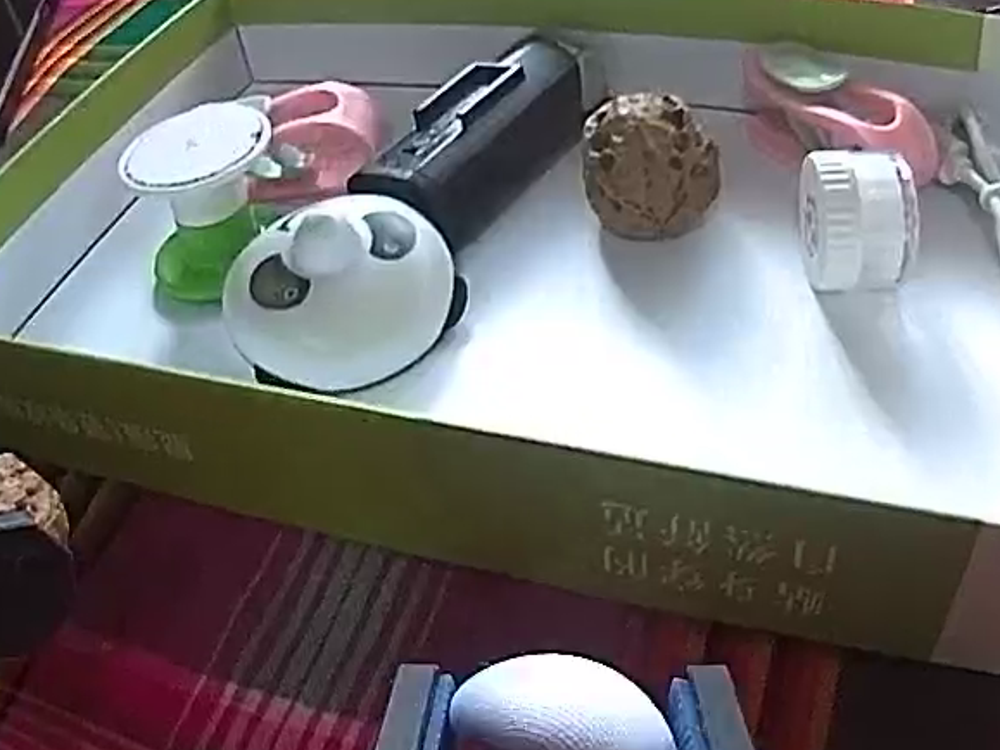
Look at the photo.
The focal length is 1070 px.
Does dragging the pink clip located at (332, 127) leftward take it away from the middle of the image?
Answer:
yes
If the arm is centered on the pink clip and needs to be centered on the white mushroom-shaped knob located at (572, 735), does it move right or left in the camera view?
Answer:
right
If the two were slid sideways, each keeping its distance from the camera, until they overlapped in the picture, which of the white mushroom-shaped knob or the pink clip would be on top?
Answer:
the white mushroom-shaped knob
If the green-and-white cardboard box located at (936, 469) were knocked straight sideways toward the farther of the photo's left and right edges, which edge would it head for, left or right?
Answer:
left
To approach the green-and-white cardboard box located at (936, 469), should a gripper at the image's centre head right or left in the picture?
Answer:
right
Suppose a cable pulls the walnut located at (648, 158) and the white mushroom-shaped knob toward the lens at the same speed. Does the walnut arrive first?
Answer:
no
